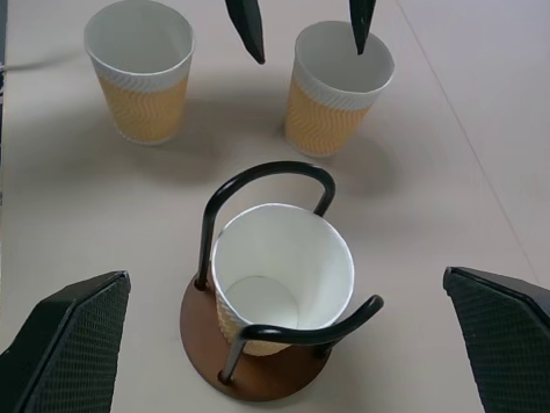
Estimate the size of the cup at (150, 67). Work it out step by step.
Real span ≈ 9.9 cm
Edges: (124, 1), (175, 132)
Span in pixels = sqrt((175 - 124)^2 + (132 - 1)^2) = 141 px
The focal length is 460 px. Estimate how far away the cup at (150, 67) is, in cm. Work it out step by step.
Distance from the camera = focal length * real span / span in pixels = 460 * 9.9 / 141 = 32.3 cm
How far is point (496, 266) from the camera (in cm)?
36.9
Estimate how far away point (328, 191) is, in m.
0.24
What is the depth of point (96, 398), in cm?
8.2
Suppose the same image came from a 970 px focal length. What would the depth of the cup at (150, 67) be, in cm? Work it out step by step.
Distance from the camera = focal length * real span / span in pixels = 970 * 9.9 / 141 = 68.1 cm
